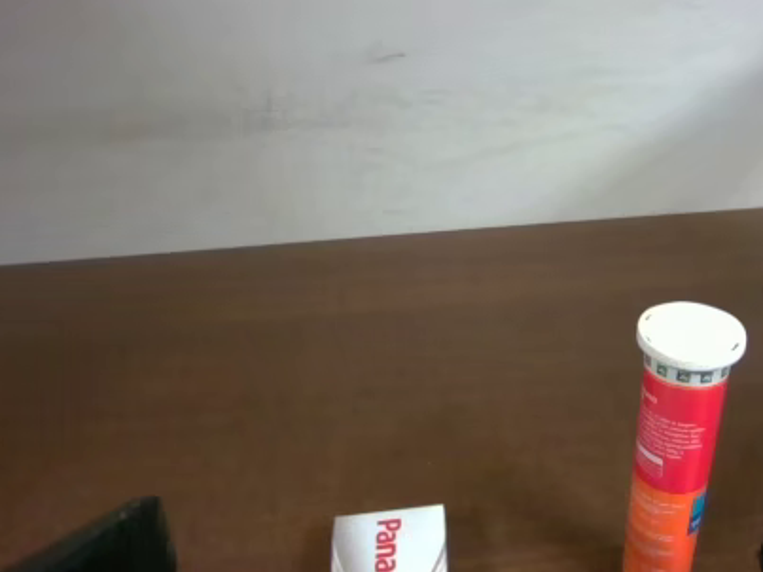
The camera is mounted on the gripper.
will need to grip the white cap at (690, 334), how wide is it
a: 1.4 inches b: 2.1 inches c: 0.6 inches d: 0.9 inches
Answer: a
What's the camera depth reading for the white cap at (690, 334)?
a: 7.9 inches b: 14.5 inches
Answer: a
